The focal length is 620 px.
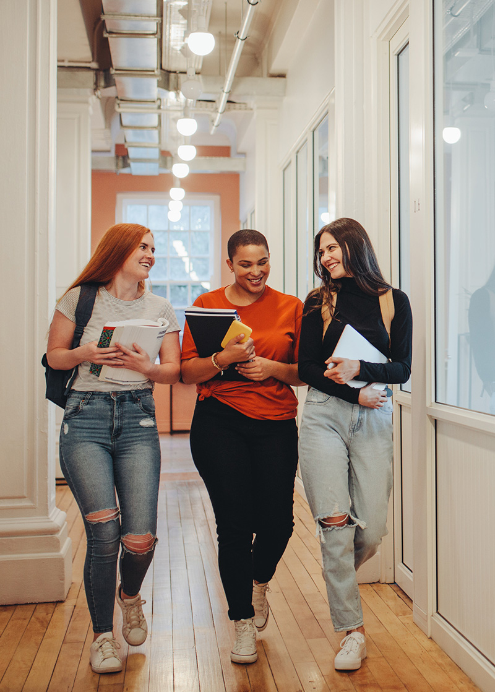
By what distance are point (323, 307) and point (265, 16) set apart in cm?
435

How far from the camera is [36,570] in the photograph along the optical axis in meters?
2.75

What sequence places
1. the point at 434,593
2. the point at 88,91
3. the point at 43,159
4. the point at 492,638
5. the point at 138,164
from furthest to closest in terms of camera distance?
the point at 138,164
the point at 88,91
the point at 43,159
the point at 434,593
the point at 492,638

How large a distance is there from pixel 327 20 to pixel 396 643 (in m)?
3.66

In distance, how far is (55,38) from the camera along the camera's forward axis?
289cm

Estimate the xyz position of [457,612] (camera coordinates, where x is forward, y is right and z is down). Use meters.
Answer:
(2.17, 0.73, 0.93)

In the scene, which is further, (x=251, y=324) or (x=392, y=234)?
(x=392, y=234)

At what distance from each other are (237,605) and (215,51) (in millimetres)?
5622

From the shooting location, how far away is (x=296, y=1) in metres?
4.50

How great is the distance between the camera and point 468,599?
2.09 meters

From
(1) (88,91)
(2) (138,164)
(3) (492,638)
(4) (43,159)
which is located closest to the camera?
(3) (492,638)

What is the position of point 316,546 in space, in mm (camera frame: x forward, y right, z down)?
(3516, 389, 1129)

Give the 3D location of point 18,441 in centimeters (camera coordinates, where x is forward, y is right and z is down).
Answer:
(280, -103, 43)

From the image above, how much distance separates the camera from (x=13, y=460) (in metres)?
2.79

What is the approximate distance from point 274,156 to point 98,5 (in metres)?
2.03

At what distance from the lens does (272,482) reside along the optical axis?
2117 millimetres

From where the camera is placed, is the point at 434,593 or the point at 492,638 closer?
the point at 492,638

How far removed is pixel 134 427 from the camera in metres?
2.08

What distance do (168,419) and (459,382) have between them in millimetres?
6104

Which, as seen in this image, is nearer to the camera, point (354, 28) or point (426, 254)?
point (426, 254)

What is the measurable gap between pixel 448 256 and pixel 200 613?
1.75 m

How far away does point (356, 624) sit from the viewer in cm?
209

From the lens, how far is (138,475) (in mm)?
2076
